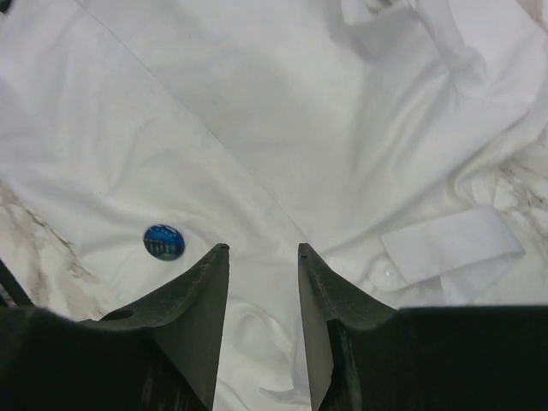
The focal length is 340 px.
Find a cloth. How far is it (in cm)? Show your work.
Position in the image: (263, 128)
Edge pixels: (26, 205), (491, 205)
Size in pixels = 491 - 26 = 465 px
True size: about 46.6 cm
Distance = focal length * true size / size in pixels = 340 * 46.6 / 465 = 34.1 cm
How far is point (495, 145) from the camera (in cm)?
28.2
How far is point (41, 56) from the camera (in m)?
0.398
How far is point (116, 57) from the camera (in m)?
0.379
